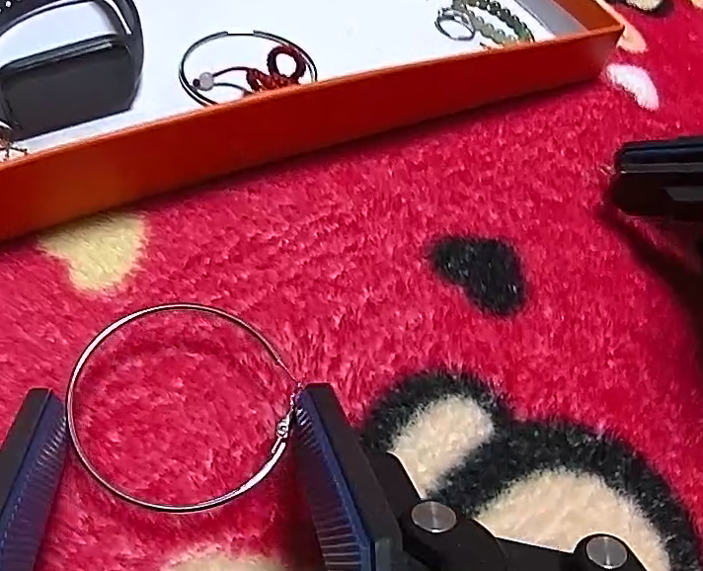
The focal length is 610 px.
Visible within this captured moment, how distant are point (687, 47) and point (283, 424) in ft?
1.059

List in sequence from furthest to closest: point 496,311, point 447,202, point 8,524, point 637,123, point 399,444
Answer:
point 637,123 > point 447,202 > point 496,311 > point 399,444 > point 8,524

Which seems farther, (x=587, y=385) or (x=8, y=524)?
(x=587, y=385)

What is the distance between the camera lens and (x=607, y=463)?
0.505 ft

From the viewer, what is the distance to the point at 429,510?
0.289 ft

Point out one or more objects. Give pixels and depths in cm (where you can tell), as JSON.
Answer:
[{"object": "red knot", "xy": [275, 81]}, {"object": "black smartwatch", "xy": [54, 57], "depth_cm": 15.9}, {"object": "thin silver hoop", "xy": [183, 406]}]

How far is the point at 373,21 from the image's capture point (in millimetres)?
243

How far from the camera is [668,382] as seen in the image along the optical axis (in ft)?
0.566

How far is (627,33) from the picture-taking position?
0.982 ft

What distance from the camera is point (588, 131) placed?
237 millimetres

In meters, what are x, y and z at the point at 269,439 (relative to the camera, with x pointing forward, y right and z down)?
(0.140, -0.018, 0.036)

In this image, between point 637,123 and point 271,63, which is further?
point 637,123

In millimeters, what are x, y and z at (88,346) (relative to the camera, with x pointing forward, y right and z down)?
(141, -65, 16)

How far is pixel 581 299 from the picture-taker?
18.3 cm

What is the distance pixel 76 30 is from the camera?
0.205 m

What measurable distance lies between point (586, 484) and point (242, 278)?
0.364 feet

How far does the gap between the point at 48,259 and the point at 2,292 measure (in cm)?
1.6
